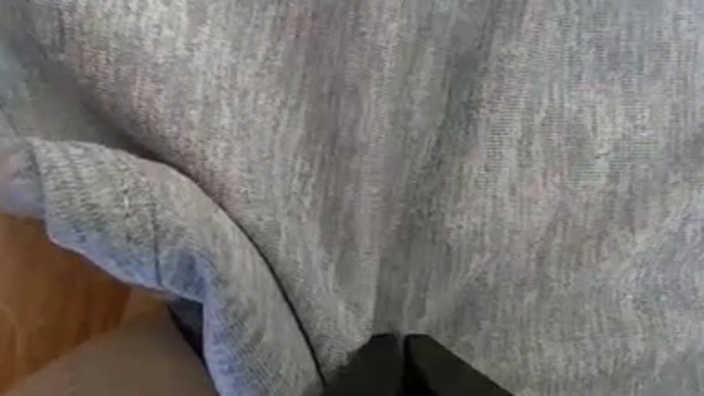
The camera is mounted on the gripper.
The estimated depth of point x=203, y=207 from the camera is 10cm.
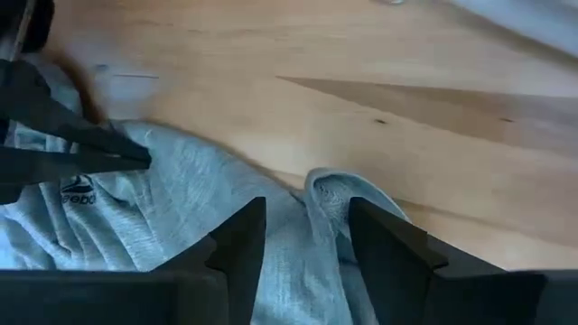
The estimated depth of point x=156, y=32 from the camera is 19cm.
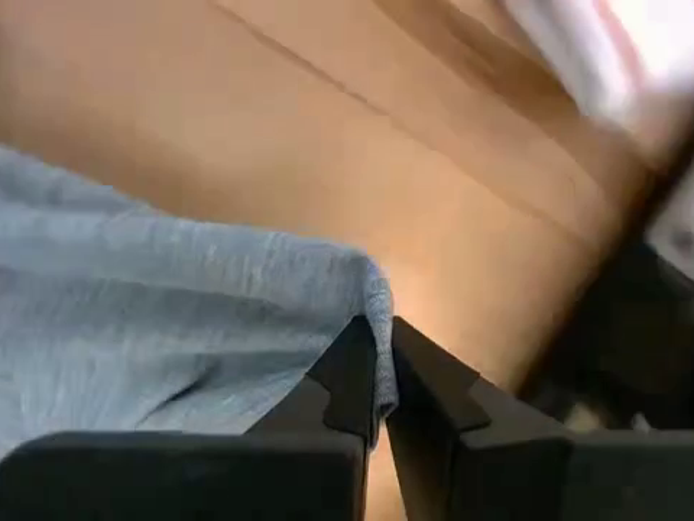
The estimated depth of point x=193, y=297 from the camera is 16cm.
